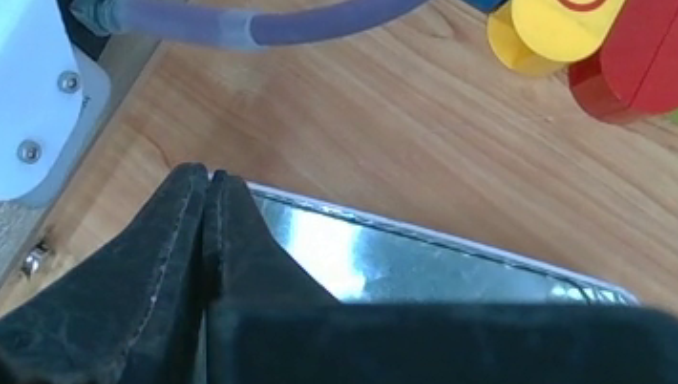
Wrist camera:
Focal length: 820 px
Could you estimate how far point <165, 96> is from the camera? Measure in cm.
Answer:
32.9cm.
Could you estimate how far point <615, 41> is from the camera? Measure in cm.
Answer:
32.1cm.
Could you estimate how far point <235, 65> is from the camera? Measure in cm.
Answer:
33.4cm.
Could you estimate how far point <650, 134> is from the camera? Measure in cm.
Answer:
35.4cm.
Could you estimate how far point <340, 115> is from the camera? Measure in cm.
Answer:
33.8cm.
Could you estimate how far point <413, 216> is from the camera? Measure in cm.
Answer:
33.9cm.
